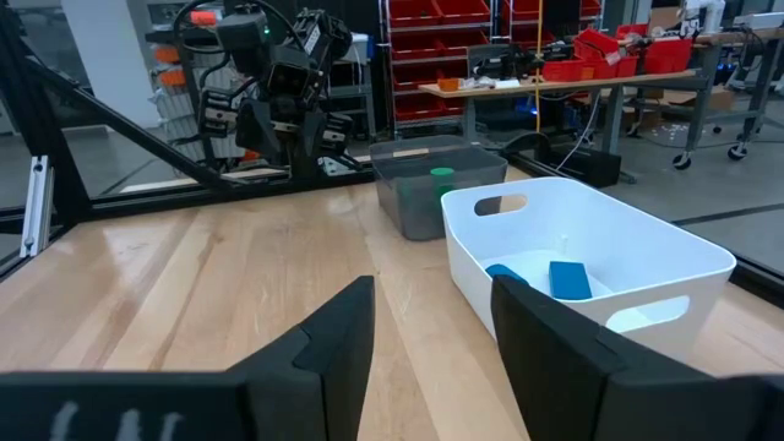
For the blue block at pixel (570,287), what's the left/right correction for the gripper (cm)? Reply in plain English. Answer: 13.9 cm to the right to line up with the blue block at pixel (570,287).
Ignoring left-right and up-down, how far ahead of the fingers along the approach axis is the blue block at pixel (570,287) (cm)? Tell me briefly. Answer: Approx. 19.8 cm.
